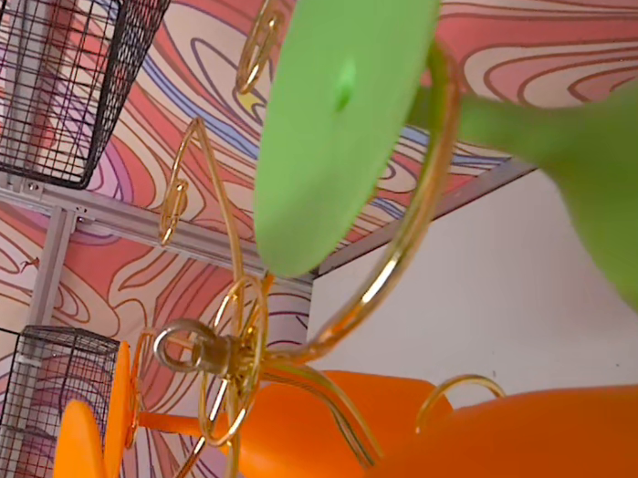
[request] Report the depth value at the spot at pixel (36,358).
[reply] 0.730 meters
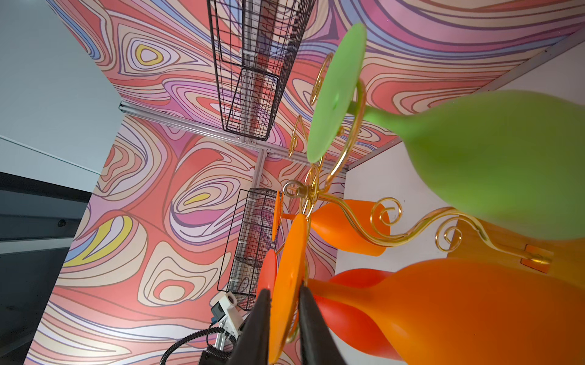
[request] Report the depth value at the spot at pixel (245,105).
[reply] 0.654 meters
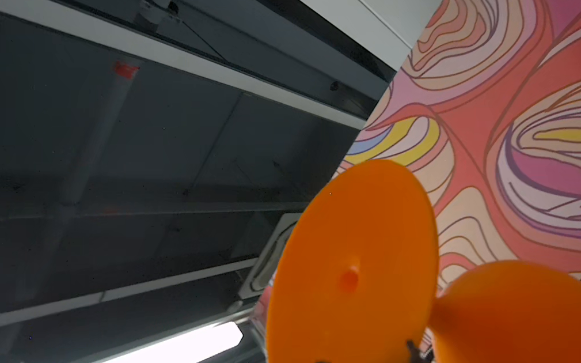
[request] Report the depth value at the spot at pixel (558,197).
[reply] 0.619 meters
